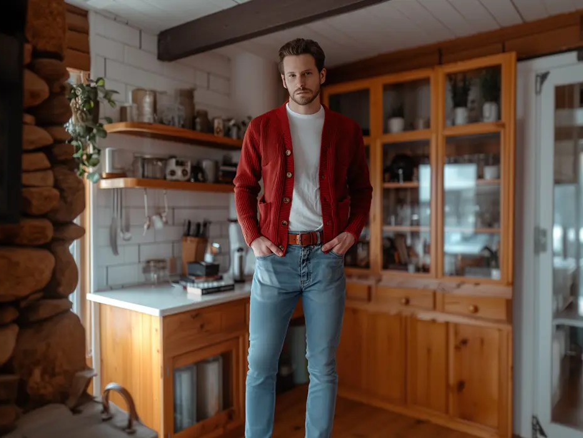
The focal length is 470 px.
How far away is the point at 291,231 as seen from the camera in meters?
1.43

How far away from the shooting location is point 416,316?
2.63m

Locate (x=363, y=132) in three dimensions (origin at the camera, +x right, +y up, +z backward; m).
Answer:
(0.44, 0.52, -2.82)

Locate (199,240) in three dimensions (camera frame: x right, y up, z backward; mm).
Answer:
(-529, -123, -2678)

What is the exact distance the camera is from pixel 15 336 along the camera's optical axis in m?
1.44

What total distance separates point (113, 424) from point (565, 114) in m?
2.47

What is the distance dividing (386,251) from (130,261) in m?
1.45

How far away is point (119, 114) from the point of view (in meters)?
2.41

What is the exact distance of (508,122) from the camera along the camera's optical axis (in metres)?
2.33

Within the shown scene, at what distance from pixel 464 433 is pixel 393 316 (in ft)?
2.30

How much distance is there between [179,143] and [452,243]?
165cm

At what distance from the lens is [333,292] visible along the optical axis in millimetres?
1434

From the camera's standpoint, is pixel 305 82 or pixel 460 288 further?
pixel 460 288

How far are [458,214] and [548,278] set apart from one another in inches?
21.9

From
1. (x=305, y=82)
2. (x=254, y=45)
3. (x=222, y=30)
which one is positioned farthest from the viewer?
(x=254, y=45)

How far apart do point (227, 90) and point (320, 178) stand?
6.04 feet

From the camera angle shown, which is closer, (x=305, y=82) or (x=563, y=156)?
(x=305, y=82)

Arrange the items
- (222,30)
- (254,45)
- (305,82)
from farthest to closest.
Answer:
(254,45)
(222,30)
(305,82)

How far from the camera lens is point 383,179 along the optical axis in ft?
9.10

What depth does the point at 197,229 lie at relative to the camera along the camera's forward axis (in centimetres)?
273

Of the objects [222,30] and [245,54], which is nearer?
[222,30]

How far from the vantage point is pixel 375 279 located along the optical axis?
279cm

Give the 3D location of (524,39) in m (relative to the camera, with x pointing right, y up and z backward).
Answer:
(1.26, 0.97, -2.50)
